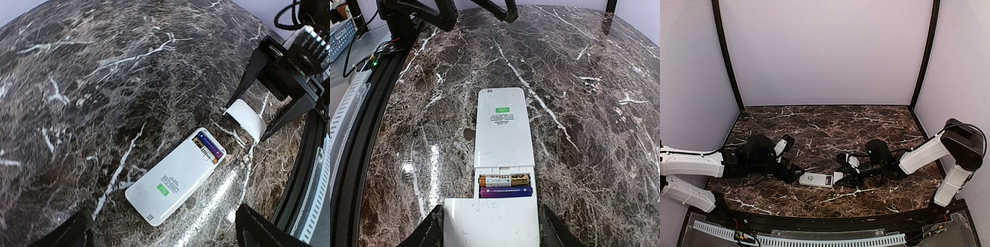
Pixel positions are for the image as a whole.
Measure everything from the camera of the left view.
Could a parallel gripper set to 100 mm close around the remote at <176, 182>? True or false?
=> true
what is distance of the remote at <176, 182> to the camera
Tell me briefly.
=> The camera sees the remote at <176, 182> at a depth of 195 mm.
